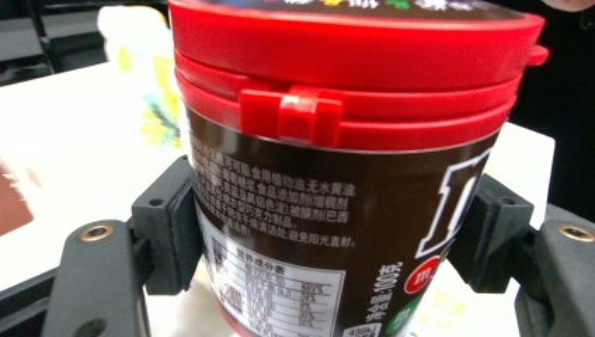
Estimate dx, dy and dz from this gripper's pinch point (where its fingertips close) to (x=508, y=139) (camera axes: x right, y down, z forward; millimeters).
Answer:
(251, -38, 261)

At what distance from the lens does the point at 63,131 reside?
0.989 feet

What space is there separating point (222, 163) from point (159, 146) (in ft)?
0.46

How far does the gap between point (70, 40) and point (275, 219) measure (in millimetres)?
1298

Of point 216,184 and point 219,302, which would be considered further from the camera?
point 219,302

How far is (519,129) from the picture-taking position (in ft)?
1.30

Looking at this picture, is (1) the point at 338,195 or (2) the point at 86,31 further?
(2) the point at 86,31

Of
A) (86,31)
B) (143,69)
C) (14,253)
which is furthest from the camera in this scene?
(86,31)

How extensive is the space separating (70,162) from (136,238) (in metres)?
0.25

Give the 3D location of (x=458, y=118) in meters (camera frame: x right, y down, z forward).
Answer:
(0.026, -0.008, 0.049)

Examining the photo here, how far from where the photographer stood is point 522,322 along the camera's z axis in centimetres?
7.0

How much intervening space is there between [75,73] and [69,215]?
275 mm

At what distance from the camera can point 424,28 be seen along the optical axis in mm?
40

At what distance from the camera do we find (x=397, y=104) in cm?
4.5

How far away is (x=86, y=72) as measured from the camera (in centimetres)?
41.0

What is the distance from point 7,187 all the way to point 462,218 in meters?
0.26

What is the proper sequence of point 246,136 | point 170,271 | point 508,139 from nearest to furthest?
point 246,136
point 170,271
point 508,139

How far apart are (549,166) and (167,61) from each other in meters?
0.39

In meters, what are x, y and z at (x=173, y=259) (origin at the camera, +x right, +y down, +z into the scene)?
(-0.032, 0.023, 0.077)

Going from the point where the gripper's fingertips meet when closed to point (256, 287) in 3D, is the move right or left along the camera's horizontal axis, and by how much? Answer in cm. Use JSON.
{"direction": "left", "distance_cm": 1.9}

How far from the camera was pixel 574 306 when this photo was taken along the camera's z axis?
0.176 ft

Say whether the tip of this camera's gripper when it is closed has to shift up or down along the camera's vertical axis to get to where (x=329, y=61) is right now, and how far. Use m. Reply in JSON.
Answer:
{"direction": "up", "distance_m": 0.017}

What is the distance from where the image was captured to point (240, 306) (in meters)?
0.08

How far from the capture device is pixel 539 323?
6.5 centimetres

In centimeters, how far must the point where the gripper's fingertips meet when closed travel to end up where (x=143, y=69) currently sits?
11.3

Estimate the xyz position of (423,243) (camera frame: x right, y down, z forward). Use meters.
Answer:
(0.026, 0.016, 0.063)
